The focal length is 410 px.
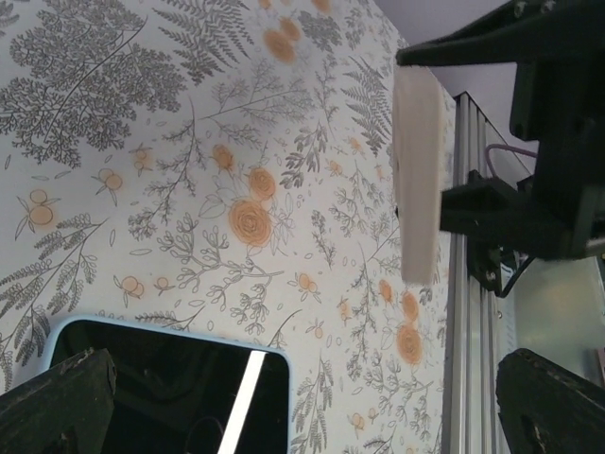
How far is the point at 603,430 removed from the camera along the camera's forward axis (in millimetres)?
63

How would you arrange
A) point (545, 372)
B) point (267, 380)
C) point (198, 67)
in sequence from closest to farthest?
point (545, 372) → point (267, 380) → point (198, 67)

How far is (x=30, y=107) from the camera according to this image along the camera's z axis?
23.5 centimetres

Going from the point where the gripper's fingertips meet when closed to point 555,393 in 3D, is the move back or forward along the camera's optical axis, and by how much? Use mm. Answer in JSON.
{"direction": "back", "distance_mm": 21}

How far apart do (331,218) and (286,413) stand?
0.180m

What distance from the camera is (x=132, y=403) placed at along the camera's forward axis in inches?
8.18

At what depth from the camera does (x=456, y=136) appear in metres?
0.689

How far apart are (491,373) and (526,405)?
0.454 meters

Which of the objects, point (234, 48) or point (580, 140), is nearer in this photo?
point (580, 140)

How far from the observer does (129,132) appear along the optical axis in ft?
0.898

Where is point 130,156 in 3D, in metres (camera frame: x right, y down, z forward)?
(-0.114, -0.047, 0.268)

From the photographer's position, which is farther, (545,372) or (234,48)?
(234,48)

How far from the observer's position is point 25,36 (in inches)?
9.73

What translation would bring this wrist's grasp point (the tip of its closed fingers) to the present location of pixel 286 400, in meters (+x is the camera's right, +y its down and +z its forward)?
(-0.011, 0.081, 0.176)

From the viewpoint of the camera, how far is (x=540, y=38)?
160mm

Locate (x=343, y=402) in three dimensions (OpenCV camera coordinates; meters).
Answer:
(0.032, 0.136, 0.319)

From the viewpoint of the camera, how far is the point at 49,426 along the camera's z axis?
0.072m

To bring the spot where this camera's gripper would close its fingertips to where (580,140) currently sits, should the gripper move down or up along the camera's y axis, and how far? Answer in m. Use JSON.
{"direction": "up", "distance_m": 0.073}

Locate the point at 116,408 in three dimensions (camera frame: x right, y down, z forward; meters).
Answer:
(-0.093, 0.090, 0.202)

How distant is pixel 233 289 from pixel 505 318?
423mm

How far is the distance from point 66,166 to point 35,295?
0.078m

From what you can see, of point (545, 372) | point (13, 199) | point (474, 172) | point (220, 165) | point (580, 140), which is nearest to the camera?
point (545, 372)

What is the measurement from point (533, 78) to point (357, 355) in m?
0.242

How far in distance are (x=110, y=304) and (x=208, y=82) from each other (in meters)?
0.200

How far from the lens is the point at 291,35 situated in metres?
0.449

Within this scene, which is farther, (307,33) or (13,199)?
(307,33)

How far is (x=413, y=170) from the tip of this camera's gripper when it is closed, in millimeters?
73
